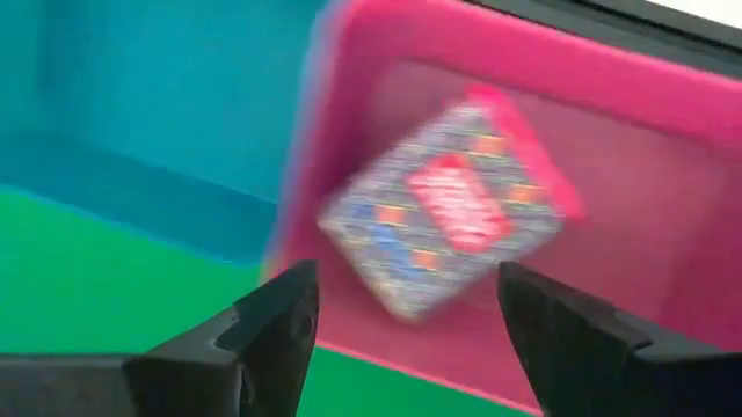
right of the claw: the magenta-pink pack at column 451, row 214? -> yes
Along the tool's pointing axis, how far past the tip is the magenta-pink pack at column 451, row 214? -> roughly 1.6 inches
